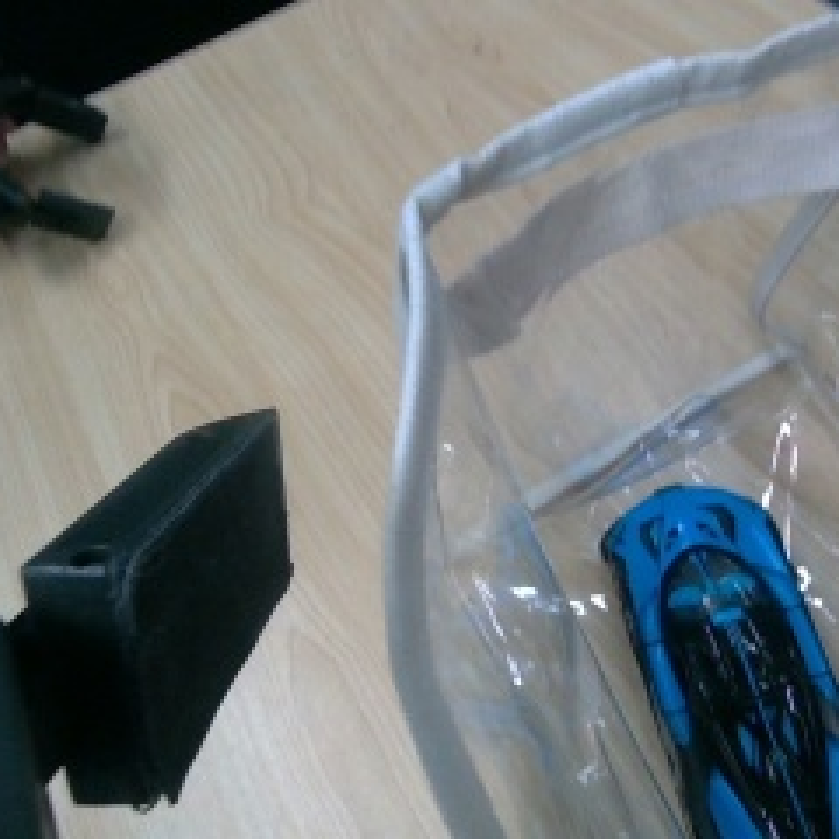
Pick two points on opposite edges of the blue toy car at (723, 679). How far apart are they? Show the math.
Actual size ≈ 6.2 cm
Edge pixels: (655, 702), (821, 647)
Apparent size = √((821 - 655)² + (702 - 647)²) = 175 px
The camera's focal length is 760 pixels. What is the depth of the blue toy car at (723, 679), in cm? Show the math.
Distance = focal length × actual size / apparent size = 760 × 6.2 / 175 = 26.9 cm
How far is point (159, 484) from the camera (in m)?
0.07
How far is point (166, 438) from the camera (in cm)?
37.7
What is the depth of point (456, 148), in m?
0.47
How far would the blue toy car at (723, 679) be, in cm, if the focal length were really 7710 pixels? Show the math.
Distance = focal length × actual size / apparent size = 7710 × 6.2 / 175 = 273.2 cm
